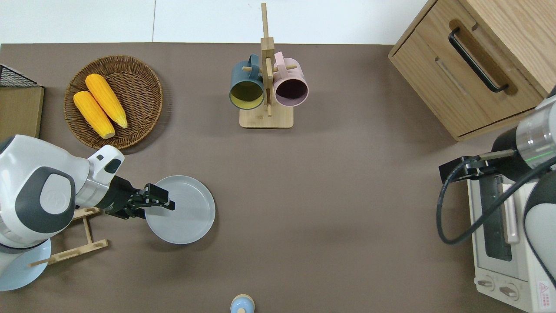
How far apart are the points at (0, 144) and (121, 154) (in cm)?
18.0
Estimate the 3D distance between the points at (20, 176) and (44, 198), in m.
0.052
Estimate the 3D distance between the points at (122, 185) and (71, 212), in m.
0.137
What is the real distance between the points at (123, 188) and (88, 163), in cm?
8.6
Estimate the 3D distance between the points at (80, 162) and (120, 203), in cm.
11.5
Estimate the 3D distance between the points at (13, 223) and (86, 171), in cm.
14.3
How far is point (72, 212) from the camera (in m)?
0.502
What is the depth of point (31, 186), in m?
0.464
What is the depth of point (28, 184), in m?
0.465
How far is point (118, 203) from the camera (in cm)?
62.8
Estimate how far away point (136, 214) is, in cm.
73.9
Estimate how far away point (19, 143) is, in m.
0.487
